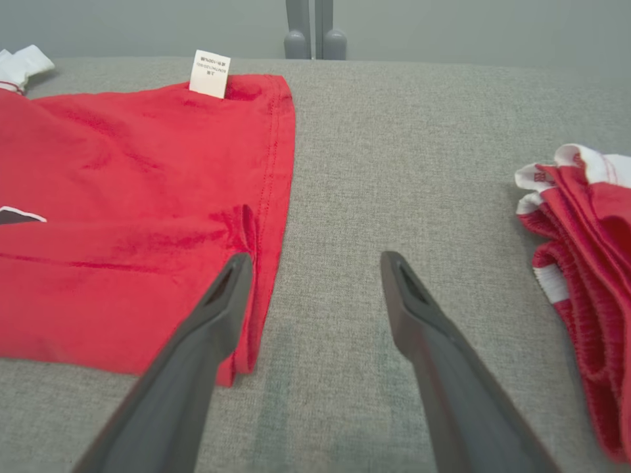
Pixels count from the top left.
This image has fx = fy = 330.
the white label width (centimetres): 2.7
